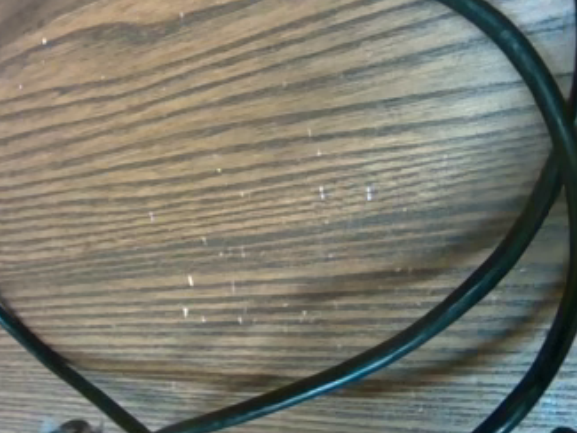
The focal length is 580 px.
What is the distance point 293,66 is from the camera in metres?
0.145

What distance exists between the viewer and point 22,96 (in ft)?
0.650

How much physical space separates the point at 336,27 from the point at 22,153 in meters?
0.124

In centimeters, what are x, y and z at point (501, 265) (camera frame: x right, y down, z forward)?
(4.5, 1.0, 11.9)

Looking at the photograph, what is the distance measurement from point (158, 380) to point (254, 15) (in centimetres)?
11.9

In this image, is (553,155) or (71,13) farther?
(71,13)

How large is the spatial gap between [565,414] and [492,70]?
0.080 meters

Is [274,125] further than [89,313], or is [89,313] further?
[89,313]

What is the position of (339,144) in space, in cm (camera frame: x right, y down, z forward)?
(1.3, -1.8, 14.2)

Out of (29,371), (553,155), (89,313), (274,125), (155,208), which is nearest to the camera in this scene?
(553,155)

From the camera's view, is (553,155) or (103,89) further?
(103,89)

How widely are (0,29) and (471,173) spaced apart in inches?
6.30

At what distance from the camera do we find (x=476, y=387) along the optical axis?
0.135 m

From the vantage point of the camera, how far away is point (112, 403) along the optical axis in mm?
204

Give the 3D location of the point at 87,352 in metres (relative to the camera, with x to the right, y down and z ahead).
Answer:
(-0.071, 0.048, 0.207)

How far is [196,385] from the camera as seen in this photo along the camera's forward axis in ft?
0.603

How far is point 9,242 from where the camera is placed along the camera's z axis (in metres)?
0.217

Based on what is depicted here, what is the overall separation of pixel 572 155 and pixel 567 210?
1.1cm

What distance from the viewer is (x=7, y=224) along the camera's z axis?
8.48 inches

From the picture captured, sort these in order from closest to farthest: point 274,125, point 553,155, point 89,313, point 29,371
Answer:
1. point 553,155
2. point 274,125
3. point 89,313
4. point 29,371

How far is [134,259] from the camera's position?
0.611ft

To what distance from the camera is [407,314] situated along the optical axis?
0.464 ft
